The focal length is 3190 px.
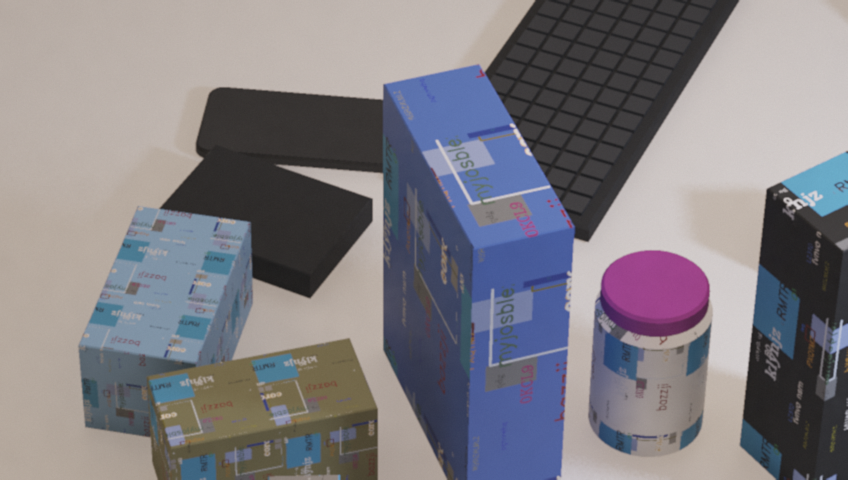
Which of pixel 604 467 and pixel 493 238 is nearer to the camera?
pixel 493 238

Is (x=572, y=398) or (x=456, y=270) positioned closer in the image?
(x=456, y=270)

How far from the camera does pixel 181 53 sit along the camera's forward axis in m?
2.266

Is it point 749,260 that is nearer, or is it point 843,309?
point 843,309

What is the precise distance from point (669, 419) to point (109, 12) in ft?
1.931

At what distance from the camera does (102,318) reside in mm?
1953

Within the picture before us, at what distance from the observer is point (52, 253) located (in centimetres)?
210.4

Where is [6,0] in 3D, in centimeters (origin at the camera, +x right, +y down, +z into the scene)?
(-30.2, -17.3, 231.1)

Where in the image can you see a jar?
(650, 353)

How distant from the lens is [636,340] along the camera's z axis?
1.900 m

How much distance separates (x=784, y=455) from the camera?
6.340 ft

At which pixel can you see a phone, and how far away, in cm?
(295,128), 219.1 cm

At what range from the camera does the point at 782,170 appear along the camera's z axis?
7.136 ft

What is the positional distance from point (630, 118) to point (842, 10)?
219 millimetres

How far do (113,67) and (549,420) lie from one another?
20.37 inches

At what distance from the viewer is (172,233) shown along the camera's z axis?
2.013 meters

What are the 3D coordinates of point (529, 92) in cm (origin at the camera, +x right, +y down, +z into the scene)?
(7.3, -10.2, 220.9)

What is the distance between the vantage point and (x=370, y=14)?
230.3 cm

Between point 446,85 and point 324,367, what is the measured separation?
0.185m
